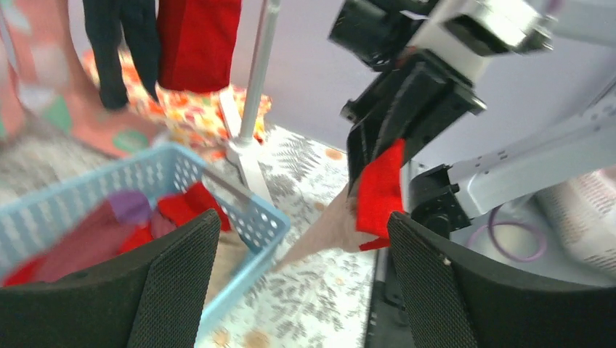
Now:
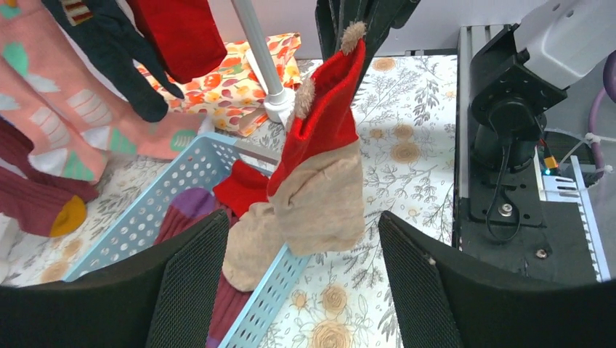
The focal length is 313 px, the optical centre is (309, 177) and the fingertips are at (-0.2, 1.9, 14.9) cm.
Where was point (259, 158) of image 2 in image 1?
[226, 188]
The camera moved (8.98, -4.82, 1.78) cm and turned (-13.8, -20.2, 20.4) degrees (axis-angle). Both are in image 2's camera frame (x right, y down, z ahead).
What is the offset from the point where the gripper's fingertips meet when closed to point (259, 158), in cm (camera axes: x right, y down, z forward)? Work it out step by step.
In image 1: (226, 188)
Lens distortion: small
Corrected for the turn = (226, 188) rotated by (13.8, 20.2, -20.4) degrees = (332, 122)
Shift in x = 332 - 259 = 73 px
Pixels from centre = 332 - 309 = 23 px
Depth = (focal length * move right - pixels from centre * move ahead) / shift = (313 * 8.98 - 23 * 1.78) / 73 = (2810.74 - 40.94) / 73 = 2769.8 / 73 = 37.9 cm
Right of the camera = (x - centre x) * depth / focal length = (259 - 309) * 37.9 / 313 = -6.1 cm
Down from the camera = (y - centre y) * depth / focal length = (158 - 177) * 37.9 / 313 = -2.3 cm
From the fingertips = (right, down, depth) - fingertips = (-6.1, -2.3, 37.9) - (-0.2, 1.9, 14.9) = (-5.9, -4.2, 23.0) cm
If I closed now, would that point be between the fingertips? no
